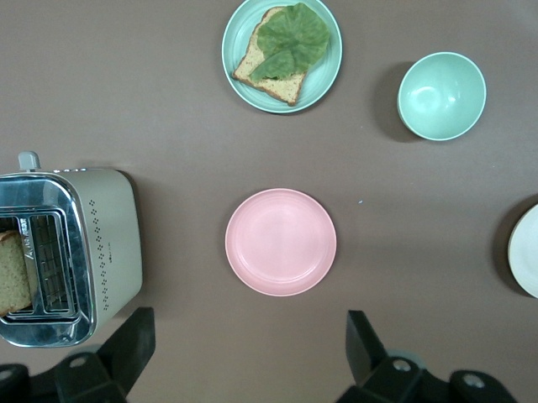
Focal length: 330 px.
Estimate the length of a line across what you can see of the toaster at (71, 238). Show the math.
Actual span ≈ 26.0 cm
Edges: (71, 169), (71, 345)
Apparent span = 345 − 169 = 176 px
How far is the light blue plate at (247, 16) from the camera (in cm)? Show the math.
Actual span ≈ 19.9 cm
Edges: (222, 56), (341, 56)
Apparent span = 341 − 222 = 119 px
Depth = focal length × actual span / apparent span = 330 × 19.9 / 119 = 55.2 cm
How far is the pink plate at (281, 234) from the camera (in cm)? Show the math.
Actual span ≈ 19.9 cm
Edges: (225, 242), (335, 242)
Apparent span = 335 − 225 = 110 px
Depth = focal length × actual span / apparent span = 330 × 19.9 / 110 = 59.7 cm
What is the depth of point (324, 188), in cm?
58.4
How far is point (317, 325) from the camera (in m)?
0.62
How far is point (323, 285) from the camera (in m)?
0.61
